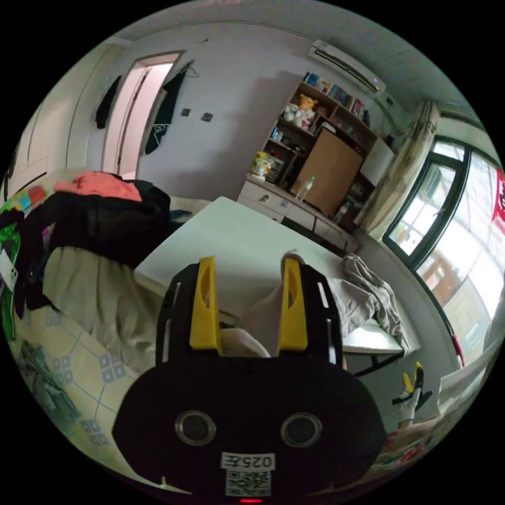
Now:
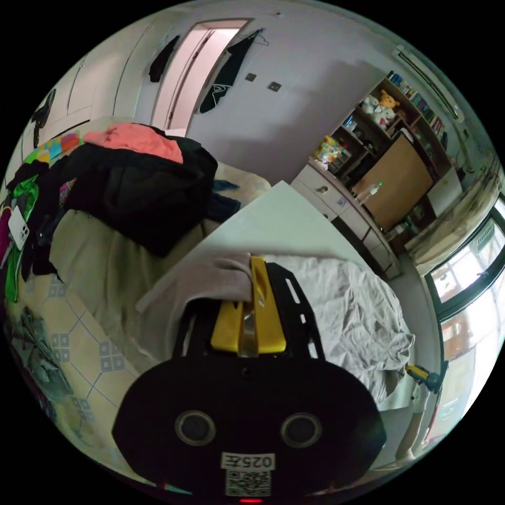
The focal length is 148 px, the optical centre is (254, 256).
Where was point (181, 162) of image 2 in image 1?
[140, 200]
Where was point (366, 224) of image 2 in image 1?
[311, 215]
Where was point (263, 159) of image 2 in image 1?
[209, 186]
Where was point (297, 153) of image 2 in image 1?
[237, 173]
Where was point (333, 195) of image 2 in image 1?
[275, 200]
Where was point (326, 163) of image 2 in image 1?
[264, 175]
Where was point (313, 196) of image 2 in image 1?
[258, 206]
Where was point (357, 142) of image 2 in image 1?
[286, 149]
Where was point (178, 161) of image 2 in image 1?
[137, 200]
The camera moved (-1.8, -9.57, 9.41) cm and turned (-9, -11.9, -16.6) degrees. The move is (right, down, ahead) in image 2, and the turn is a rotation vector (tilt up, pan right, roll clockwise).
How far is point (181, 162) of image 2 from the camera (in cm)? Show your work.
In image 1: (140, 200)
Lens distortion: too large to triangulate
Estimated depth: about 45.5 cm
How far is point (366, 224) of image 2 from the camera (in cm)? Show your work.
In image 1: (311, 215)
Lens distortion: too large to triangulate
Estimated depth: about 91.2 cm
